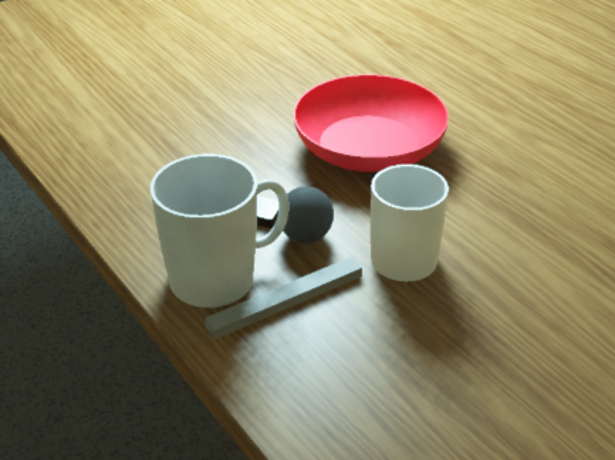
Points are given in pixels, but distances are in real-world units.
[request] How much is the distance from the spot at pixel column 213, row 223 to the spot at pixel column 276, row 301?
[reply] approximately 10.7 cm
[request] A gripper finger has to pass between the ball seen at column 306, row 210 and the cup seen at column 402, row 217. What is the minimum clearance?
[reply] approximately 4.0 cm
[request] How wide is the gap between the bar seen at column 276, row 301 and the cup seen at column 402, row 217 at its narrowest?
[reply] approximately 1.6 cm
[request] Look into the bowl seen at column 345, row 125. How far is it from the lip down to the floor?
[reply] approximately 3.9 cm
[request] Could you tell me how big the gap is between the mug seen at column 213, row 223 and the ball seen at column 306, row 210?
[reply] approximately 0.9 cm
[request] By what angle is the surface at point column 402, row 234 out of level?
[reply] approximately 89 deg
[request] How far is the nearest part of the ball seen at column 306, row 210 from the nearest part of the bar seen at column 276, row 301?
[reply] approximately 3.5 cm
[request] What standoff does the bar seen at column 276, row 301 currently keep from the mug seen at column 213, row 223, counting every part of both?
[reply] approximately 1.4 cm
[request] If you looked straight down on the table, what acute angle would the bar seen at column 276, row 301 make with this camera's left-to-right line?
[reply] approximately 32 deg
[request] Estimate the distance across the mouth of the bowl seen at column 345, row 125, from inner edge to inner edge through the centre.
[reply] approximately 16.8 cm
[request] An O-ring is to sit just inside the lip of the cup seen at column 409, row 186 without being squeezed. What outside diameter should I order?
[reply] approximately 6.6 cm
